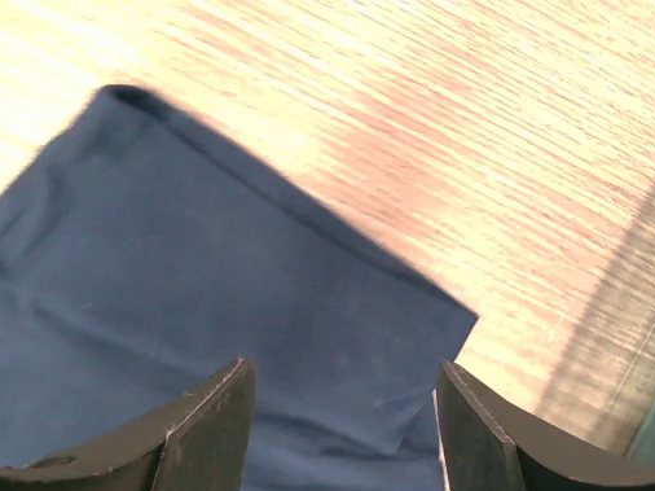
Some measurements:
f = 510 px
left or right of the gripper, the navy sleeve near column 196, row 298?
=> left
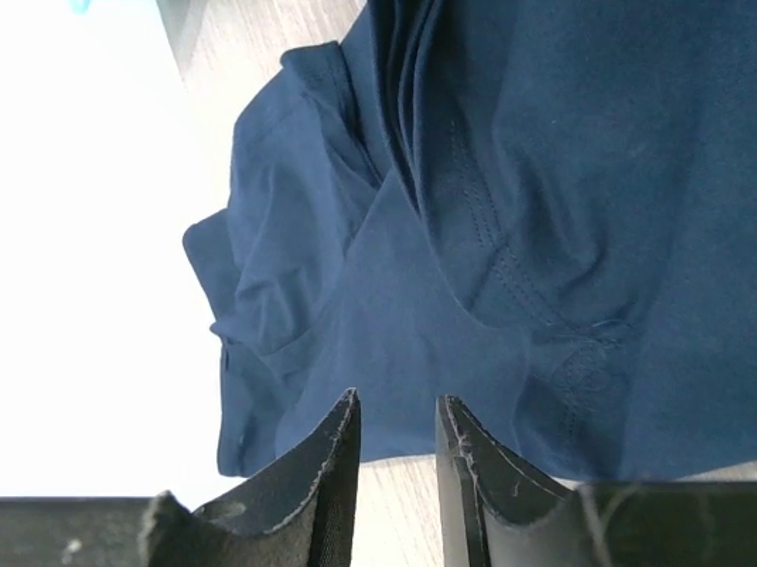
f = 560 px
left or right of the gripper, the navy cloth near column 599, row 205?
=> right
